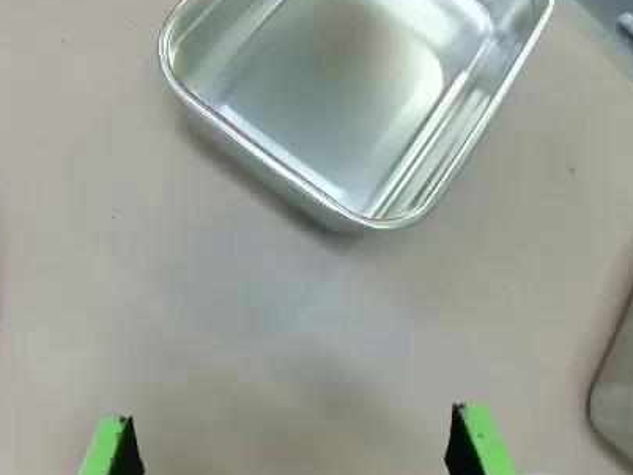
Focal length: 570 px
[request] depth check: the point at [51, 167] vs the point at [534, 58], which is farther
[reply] The point at [534, 58].
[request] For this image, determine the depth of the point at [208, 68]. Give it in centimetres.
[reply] 26.1 cm.
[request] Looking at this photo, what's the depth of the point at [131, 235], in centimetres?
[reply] 24.4 cm.
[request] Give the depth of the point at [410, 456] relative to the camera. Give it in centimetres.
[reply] 25.4 cm.
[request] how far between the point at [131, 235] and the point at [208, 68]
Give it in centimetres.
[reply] 8.8 cm.
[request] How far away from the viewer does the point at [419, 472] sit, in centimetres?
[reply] 25.4 cm.
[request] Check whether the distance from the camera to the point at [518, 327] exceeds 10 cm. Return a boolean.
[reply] True
